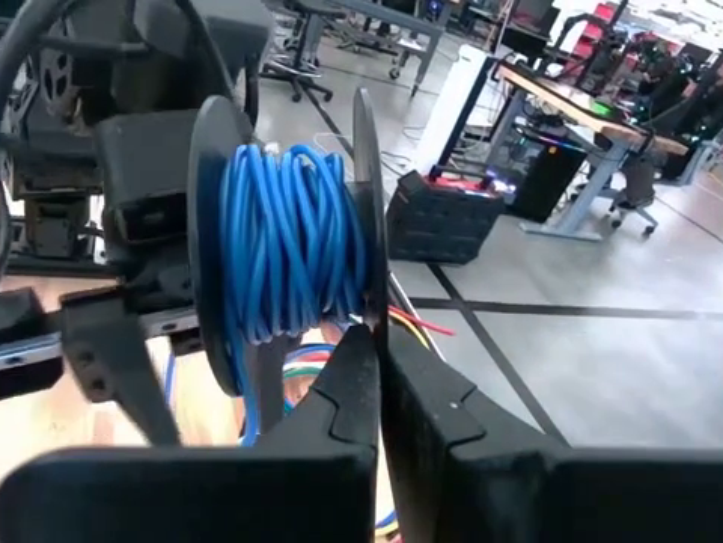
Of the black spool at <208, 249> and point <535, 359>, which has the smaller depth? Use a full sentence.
Of the black spool at <208, 249> and point <535, 359>, the lower depth value goes to the black spool at <208, 249>.
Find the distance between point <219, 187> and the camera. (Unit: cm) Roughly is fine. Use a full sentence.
Looking through the camera, point <219, 187> is about 11cm away.
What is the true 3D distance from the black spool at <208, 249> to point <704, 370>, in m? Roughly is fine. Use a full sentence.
A straight line from the black spool at <208, 249> to point <704, 370> would be 2.90m long.
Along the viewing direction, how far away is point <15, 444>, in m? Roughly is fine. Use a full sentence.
The z-distance from the camera to point <15, 444> is 0.32m.
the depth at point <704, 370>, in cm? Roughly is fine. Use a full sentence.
Point <704, 370> sits 242cm from the camera.
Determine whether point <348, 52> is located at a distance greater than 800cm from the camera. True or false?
False
